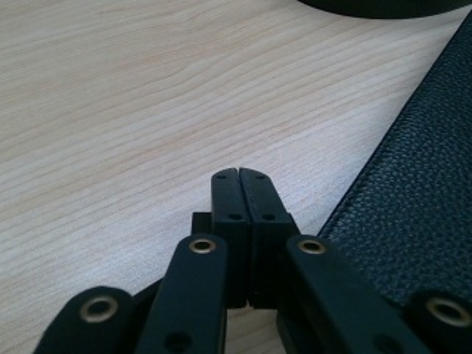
Depth comparison of pixel (176,90) and the case at (441,183): the farther is pixel (176,90).
Along the camera's viewing axis, pixel (108,294) is 6 centimeters out.
The camera is separated from pixel (272,289) by 8 centimeters.
Seen from the camera, pixel (410,81) lies at a depth of 17 centimeters.
Measured in 3D, the distance from pixel (282,317) to the case at (441,183) is 7 centimeters.
The depth of pixel (282,317) is 8 centimeters.
The camera's distance to pixel (431,233) comes out to 10 centimeters.
